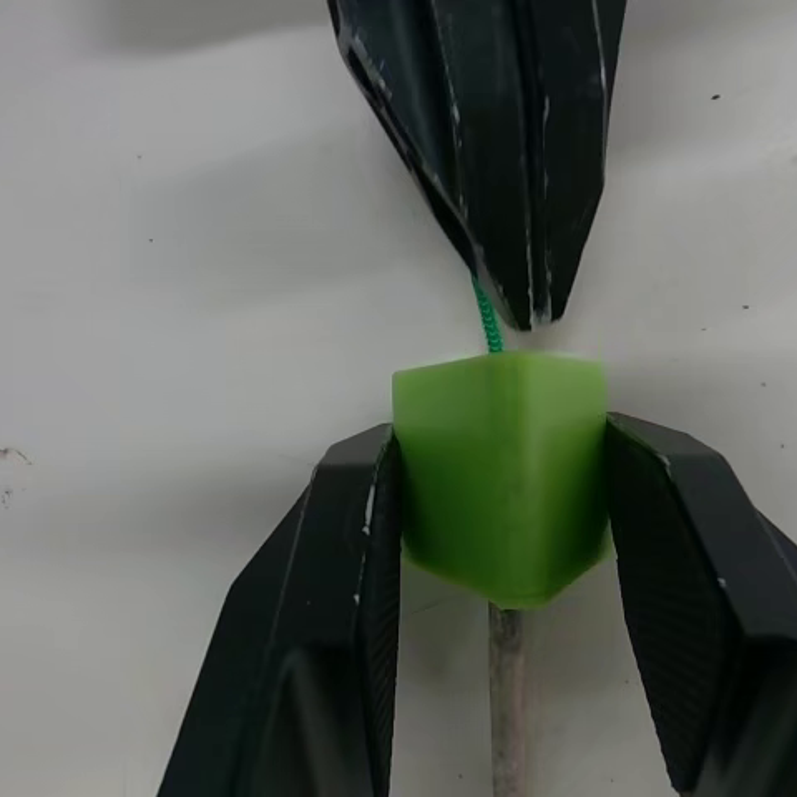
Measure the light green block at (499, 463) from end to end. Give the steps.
True span ≈ 3.0 cm
Edge pixels: (499, 354), (501, 606)
Span in pixels = √((501 - 499)² + (606 - 354)²) = 252 px
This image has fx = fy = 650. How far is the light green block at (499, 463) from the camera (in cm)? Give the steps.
Distance = focal length × true span / span in pixels = 650 × 3.0 / 252 = 7.7 cm
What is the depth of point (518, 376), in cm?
7.9
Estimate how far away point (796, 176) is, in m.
0.106
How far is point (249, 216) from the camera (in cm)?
10.8
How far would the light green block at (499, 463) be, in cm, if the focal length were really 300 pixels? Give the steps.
Distance = focal length × true span / span in pixels = 300 × 3.0 / 252 = 3.6 cm
